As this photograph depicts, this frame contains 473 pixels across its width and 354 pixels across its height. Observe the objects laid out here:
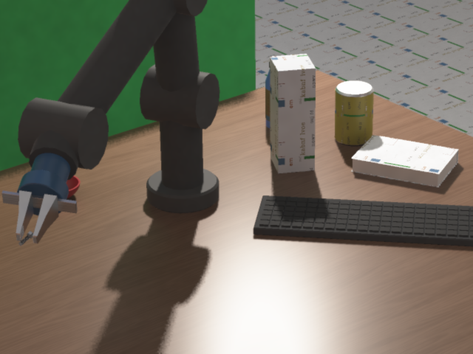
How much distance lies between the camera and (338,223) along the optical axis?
2703mm

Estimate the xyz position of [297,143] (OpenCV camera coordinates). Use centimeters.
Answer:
(11.3, -6.2, 290.4)

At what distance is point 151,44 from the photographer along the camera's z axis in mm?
2571

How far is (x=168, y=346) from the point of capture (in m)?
2.38

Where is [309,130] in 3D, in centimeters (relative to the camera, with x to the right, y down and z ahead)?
(13.5, -8.6, 289.7)

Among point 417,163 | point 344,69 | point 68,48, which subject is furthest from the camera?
point 344,69

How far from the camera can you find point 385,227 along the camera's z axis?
2.69 meters

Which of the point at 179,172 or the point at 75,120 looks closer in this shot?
the point at 75,120

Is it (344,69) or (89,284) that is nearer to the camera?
(89,284)

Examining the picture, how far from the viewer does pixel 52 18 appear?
319.2 centimetres

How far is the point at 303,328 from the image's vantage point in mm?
2421

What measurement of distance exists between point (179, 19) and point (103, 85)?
0.707 ft

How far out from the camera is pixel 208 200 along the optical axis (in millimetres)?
2788

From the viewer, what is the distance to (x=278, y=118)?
2.88 meters

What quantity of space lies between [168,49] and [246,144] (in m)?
0.43

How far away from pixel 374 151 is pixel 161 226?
18.17 inches

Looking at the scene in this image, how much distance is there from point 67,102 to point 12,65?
0.73 m
